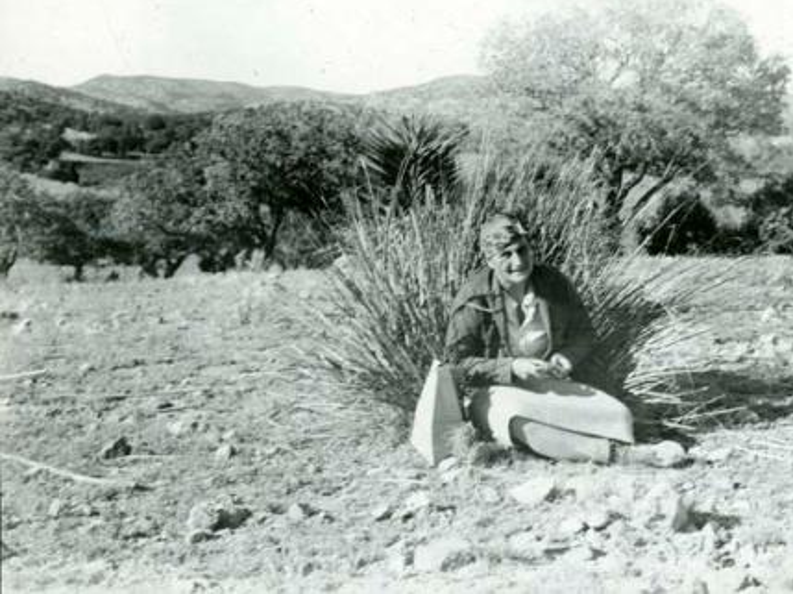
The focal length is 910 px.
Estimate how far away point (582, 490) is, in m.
3.828
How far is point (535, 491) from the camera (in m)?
3.752
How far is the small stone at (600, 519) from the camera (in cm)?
350.0
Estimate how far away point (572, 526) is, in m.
3.457
